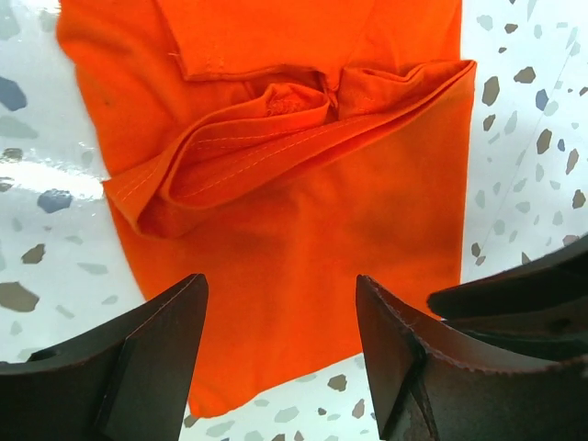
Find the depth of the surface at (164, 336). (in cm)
Close to 10.1cm.

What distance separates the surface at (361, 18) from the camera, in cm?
I'd estimate 17.9cm.

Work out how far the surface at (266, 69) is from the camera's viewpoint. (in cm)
Its depth is about 16.9cm.

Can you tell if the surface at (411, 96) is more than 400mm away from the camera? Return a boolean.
False

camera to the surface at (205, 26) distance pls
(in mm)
About 159mm.

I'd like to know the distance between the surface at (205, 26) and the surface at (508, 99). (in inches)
~8.3in

